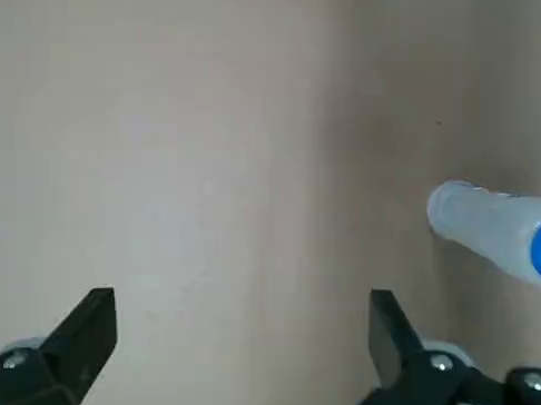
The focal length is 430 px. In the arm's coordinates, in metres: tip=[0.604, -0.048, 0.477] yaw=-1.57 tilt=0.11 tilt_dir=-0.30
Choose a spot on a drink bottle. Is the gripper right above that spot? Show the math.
Drink bottle: at (517, 240)
Where the gripper would land: (257, 184)
Offset right in the image ≈ 0.262 m
Offset up in the image ≈ -0.039 m
Image right, in the arm's axes = (cos(yaw), sin(yaw)) = (cos(-1.57), sin(-1.57)) = (0.001, -1.000)
Image up, in the arm's axes = (-sin(yaw), cos(yaw)) = (1.000, 0.001)
Move = offset right × image right + offset up × image up = 0.262 × (0.001, -1.000) + (-0.039) × (1.000, 0.001) = (-0.039, -0.262) m
New position = tip + move = (0.604, -0.048) + (-0.039, -0.262) = (0.565, -0.310) m
Length of the move = √((-0.039)² + (-0.262)²) = 0.265 m
Lined up (within 0.02 m)? 0.265 ≥ 0.02, so no
